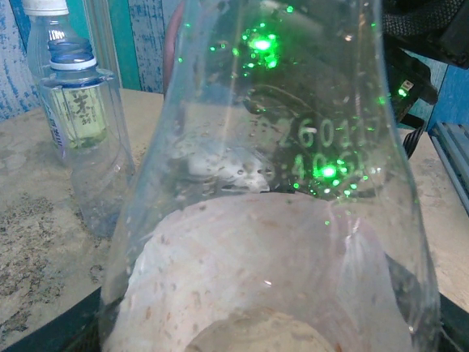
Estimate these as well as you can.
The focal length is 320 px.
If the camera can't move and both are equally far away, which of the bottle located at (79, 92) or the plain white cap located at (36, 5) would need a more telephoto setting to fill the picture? the plain white cap
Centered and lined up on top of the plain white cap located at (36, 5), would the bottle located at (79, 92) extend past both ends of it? yes
